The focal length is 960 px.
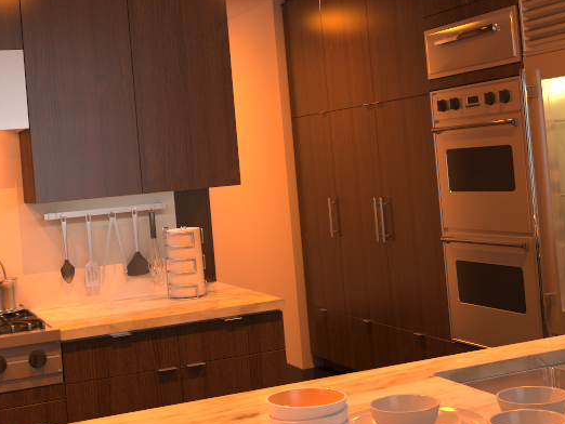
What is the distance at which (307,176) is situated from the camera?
6524 mm

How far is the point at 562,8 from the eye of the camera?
406 centimetres

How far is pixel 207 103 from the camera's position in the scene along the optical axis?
4102mm

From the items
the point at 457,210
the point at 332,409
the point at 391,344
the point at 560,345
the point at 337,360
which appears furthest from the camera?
the point at 337,360

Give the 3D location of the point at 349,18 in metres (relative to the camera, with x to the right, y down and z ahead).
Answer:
(0.40, -1.17, 5.76)

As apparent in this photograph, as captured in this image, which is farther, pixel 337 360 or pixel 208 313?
pixel 337 360

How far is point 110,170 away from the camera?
3.94 m

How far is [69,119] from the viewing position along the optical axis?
12.7 feet

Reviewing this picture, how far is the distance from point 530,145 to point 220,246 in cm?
422

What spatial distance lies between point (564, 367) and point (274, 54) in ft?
14.7

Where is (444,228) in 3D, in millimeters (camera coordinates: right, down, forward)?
(843, 85, 5059)

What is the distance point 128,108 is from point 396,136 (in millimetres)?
1928

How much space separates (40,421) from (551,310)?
2232 mm

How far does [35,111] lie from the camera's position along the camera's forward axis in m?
3.81

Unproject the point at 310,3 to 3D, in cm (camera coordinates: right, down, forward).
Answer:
(18, -137, 622)

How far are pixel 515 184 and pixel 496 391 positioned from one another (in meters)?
2.13

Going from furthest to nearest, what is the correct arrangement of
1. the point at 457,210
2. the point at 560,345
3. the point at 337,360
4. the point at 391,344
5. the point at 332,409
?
the point at 337,360 → the point at 391,344 → the point at 457,210 → the point at 560,345 → the point at 332,409

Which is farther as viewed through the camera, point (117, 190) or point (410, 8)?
point (410, 8)

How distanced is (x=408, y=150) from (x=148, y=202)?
1653 millimetres

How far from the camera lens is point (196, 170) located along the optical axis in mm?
4085

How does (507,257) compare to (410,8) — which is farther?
(410,8)

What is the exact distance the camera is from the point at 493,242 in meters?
4.61

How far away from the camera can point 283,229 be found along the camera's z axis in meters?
6.85
